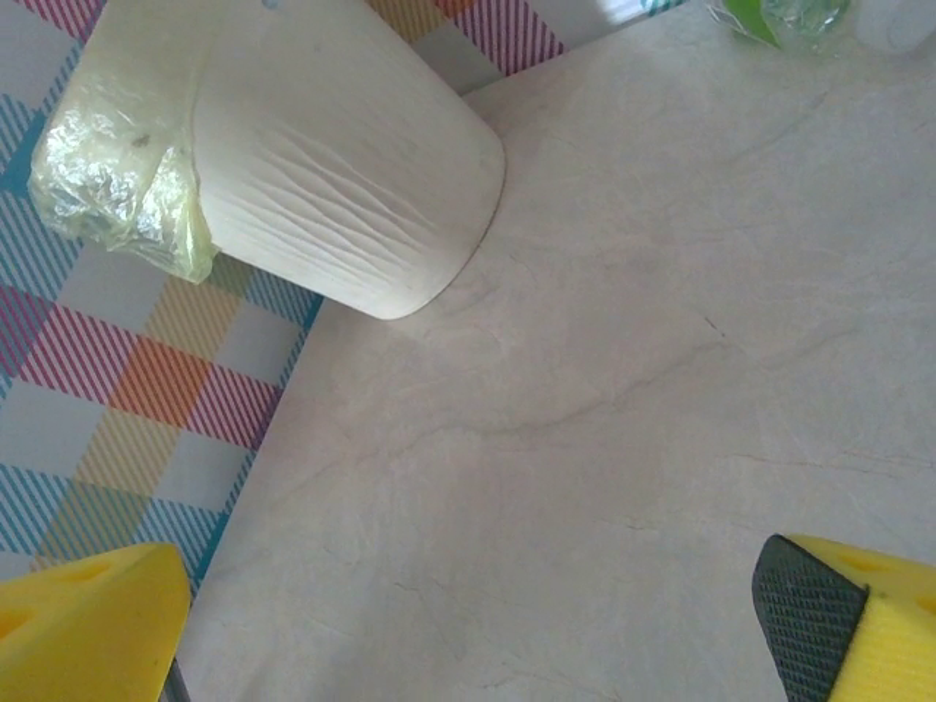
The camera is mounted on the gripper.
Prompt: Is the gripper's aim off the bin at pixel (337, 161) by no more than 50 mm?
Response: nope

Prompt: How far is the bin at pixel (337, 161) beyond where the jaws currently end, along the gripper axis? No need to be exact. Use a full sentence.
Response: Measured along the approach axis, the fingertips are short of the bin at pixel (337, 161) by 361 mm.

